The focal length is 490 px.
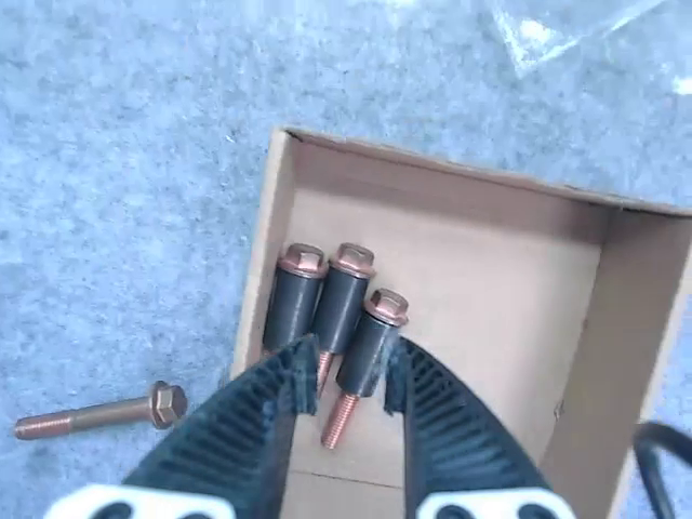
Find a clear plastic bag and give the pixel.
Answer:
[551,27]

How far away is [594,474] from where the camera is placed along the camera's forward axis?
0.198m

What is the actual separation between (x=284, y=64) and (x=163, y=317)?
120mm

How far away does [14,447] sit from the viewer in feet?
0.732

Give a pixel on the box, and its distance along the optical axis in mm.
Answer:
[476, 270], 217 mm

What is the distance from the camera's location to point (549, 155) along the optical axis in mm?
210

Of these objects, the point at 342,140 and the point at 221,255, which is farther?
the point at 221,255

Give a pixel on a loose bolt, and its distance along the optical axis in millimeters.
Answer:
(97, 413), 213 millimeters

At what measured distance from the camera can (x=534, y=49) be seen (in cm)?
20.1

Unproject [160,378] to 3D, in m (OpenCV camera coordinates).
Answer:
(-0.089, 0.053, 0.220)

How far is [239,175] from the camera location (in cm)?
20.5

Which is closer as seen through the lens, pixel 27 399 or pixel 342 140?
pixel 342 140

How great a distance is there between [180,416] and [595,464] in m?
0.176

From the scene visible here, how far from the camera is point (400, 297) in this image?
0.669 feet

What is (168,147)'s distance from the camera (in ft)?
0.661

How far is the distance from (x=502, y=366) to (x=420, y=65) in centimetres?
13.8

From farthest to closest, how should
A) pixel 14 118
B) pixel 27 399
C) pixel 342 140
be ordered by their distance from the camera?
1. pixel 27 399
2. pixel 14 118
3. pixel 342 140

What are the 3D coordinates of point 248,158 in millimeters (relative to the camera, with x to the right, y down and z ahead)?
(-46, -43, 204)

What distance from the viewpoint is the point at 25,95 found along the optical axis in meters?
0.195

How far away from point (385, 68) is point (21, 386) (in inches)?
8.33
